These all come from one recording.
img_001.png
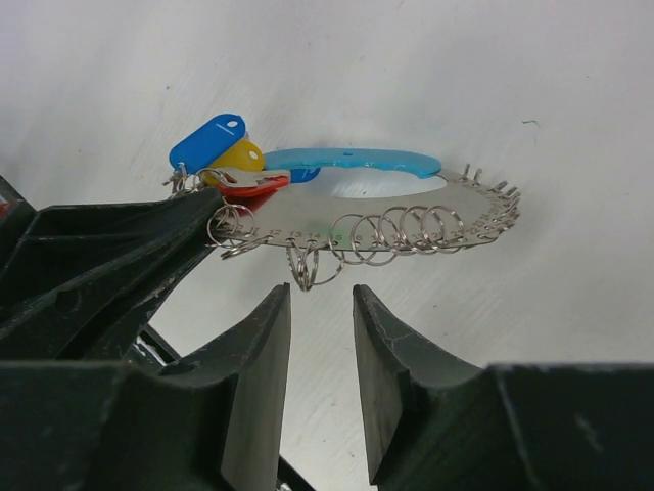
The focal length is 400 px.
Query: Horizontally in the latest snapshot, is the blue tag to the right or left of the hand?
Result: Left
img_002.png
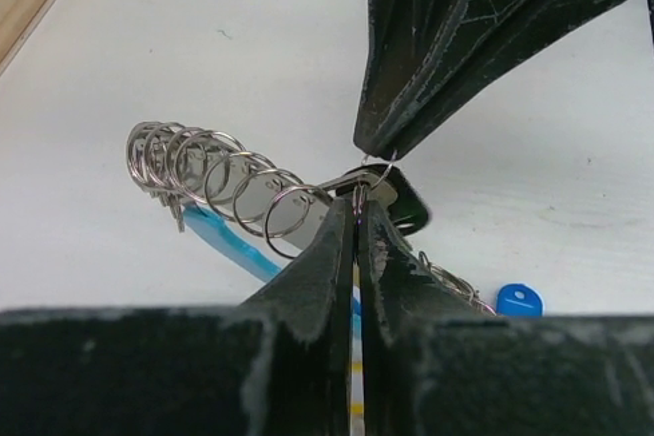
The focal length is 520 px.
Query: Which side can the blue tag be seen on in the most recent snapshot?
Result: Right
